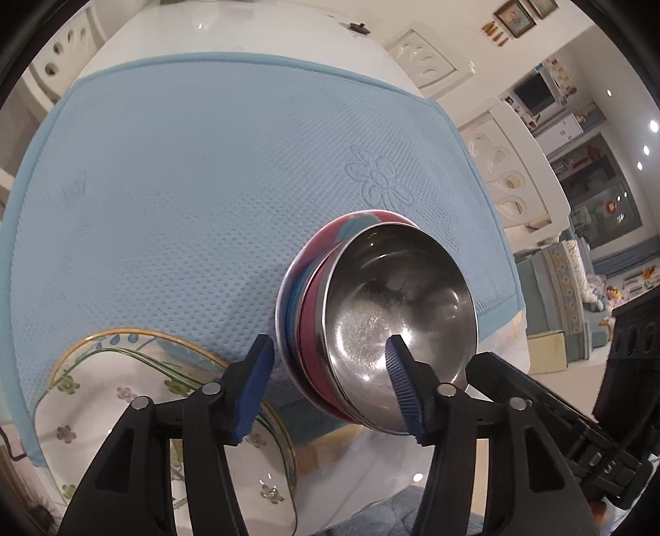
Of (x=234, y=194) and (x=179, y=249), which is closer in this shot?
(x=179, y=249)

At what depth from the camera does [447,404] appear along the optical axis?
67 millimetres

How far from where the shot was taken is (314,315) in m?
0.111

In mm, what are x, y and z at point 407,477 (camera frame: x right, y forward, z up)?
(91, 210, -231)

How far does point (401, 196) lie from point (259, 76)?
259mm

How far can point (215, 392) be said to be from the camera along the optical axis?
0.238ft

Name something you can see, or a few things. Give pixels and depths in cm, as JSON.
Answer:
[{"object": "blue bowl", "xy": [294, 307], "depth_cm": 13.3}, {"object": "round plate", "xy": [351, 221], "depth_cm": 16.3}, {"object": "blue mat", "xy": [198, 173], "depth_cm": 19.8}, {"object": "steel bowl", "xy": [396, 313], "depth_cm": 16.3}]

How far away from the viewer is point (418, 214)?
0.302m

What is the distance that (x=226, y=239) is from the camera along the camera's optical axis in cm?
19.6

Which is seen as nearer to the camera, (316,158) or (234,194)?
(234,194)

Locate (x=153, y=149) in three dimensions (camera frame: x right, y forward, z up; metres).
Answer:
(-0.171, 0.183, 0.123)

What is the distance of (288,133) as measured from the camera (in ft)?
0.826

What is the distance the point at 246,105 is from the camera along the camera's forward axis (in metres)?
0.240

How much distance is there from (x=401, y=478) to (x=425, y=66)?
0.987 meters

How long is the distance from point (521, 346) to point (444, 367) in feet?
1.242

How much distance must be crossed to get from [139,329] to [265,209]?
5.74 inches

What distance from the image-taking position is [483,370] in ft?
0.358

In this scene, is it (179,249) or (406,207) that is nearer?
(179,249)
